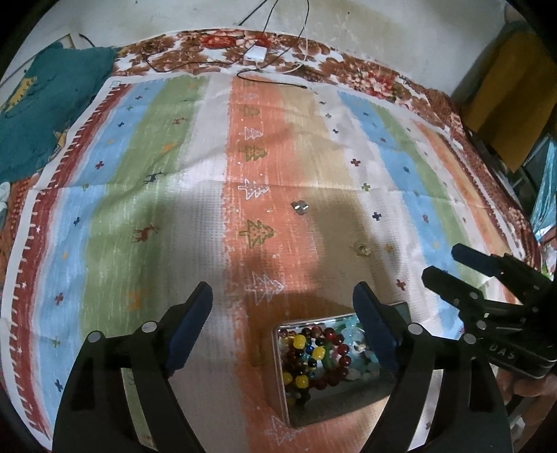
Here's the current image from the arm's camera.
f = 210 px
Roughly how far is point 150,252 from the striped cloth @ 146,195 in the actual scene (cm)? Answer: 8.1
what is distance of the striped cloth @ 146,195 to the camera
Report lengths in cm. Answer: 24.0
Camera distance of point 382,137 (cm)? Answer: 46.9
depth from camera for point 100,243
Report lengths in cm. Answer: 19.5
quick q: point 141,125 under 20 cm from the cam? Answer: No
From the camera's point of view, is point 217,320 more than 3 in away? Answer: Yes
